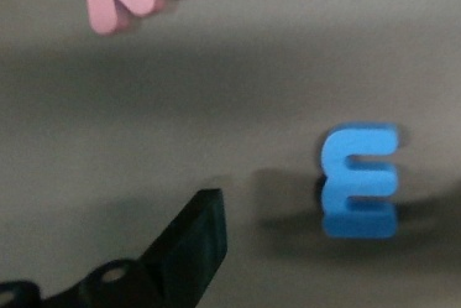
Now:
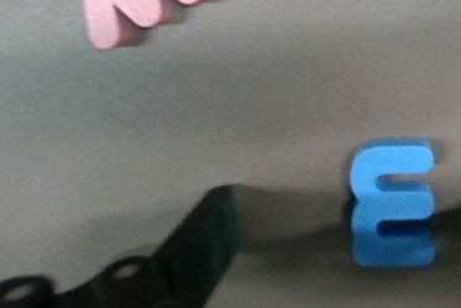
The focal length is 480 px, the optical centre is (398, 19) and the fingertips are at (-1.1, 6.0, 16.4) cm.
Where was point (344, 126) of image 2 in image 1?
[318, 110]
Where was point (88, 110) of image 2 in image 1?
[87, 91]
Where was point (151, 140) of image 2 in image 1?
[143, 120]
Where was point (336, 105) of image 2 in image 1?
[311, 91]
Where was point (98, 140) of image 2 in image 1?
[95, 119]
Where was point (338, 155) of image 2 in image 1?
[312, 136]
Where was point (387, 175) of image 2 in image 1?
[355, 155]
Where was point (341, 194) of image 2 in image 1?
[314, 171]
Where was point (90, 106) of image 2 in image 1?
[89, 89]
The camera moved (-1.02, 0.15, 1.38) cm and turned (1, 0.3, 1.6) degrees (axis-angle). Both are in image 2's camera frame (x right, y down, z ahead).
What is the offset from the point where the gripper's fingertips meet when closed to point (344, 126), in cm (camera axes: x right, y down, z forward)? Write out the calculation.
Match in image 1: (318, 110)
Lens distortion: small
Corrected for the turn = (318, 110) rotated by (-1, -0.3, -1.6) degrees = (318, 121)
Shift in x = 318 − 344 = -26 px
Pixels from centre = 318 − 398 = -80 px
Depth = (focal length × move right − pixels from centre × move ahead) ÷ shift = (480 × (-1.02) − (-80) × 1.38) ÷ (-26) = (-489.6 − (-110.4)) ÷ (-26) = -379.2 ÷ (-26) = 14.6 cm
Right of the camera = (x − centre x) × depth ÷ focal length = (344 − 398) × 14.6 ÷ 480 = -1.6 cm
Down from the camera = (y − centre y) × depth ÷ focal length = (126 − 19) × 14.6 ÷ 480 = 3.3 cm
Offset = (right, down, depth) − fingertips = (-1.6, 3.3, 14.6) − (-1.1, 6.0, 16.4) = (-0.5, -2.7, -1.8) cm
Between the fingers? no
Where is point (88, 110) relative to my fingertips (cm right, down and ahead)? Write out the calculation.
Match in image 1: (87, 91)
Lens distortion: small
Corrected for the turn = (87, 91) rotated by (-1, -0.3, -1.6) degrees = (85, 109)
Shift in x = 85 − 88 = -3 px, too small to triangulate
Depth ≈ 14.5 cm
Right of the camera = (x − centre x) × depth ÷ focal length = (88 − 398) × 14.5 ÷ 480 = -9.4 cm
Down from the camera = (y − centre y) × depth ÷ focal length = (110 − 19) × 14.5 ÷ 480 = 2.7 cm
Offset = (right, down, depth) − fingertips = (-9.4, 2.7, 14.5) − (-1.1, 6.0, 16.4) = (-8.3, -3.3, -1.9) cm
Between the fingers? no
